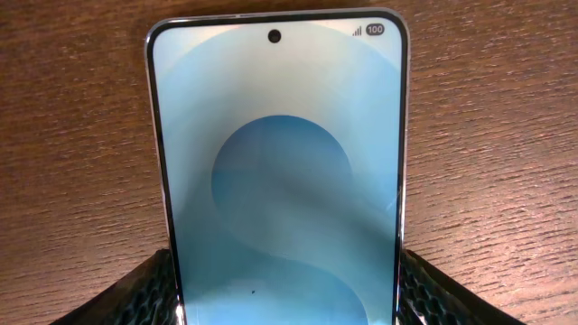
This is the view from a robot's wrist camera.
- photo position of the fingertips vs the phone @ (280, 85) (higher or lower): lower
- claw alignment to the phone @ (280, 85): left by 1 mm and up by 57 mm
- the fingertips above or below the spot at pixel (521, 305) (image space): above
